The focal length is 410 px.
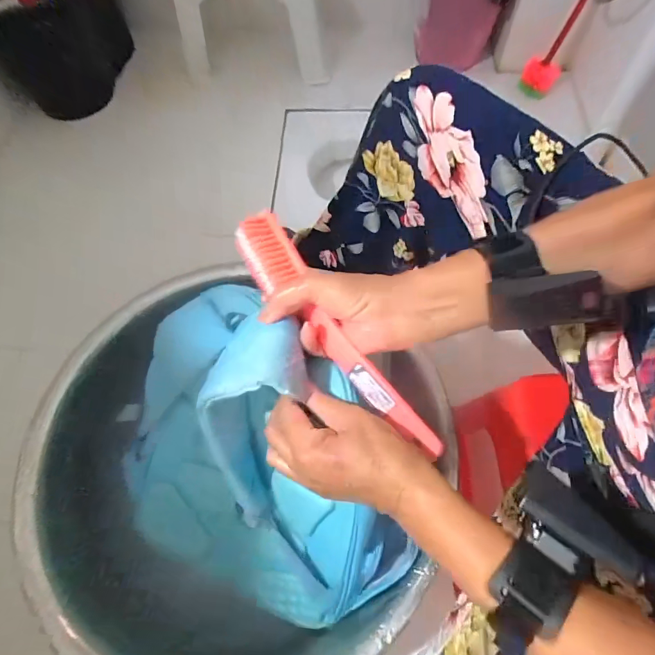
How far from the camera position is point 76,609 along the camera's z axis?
47.5 cm

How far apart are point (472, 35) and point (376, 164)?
0.956 m

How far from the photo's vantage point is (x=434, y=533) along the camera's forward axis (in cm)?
25.2

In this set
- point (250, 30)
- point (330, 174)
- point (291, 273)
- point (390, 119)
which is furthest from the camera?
point (250, 30)

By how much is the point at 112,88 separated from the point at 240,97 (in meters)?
0.470

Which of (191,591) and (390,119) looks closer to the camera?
(390,119)

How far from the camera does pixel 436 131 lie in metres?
0.423

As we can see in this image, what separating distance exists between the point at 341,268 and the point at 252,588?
1.510 ft

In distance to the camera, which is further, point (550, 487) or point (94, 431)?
point (94, 431)

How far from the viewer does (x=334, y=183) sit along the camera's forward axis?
3.718ft

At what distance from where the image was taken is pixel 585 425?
1.190 ft

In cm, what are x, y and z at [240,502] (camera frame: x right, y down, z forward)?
(-9.3, 18.7, 44.1)

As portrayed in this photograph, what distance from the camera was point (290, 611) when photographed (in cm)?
50.2

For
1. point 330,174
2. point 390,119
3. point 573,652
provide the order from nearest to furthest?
point 573,652 → point 390,119 → point 330,174

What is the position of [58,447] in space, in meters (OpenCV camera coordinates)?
(-0.364, 0.163, 0.558)

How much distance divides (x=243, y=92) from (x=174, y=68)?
0.295 metres

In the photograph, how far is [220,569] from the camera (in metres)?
0.522

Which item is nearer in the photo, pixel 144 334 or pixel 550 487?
pixel 550 487

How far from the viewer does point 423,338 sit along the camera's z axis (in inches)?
12.23

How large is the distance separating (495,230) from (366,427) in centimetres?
26.2

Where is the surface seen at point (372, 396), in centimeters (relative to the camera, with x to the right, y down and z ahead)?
(3.5, 5.4, 32.4)

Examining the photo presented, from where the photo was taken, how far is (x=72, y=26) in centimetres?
104.4

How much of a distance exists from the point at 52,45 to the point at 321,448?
1331 mm
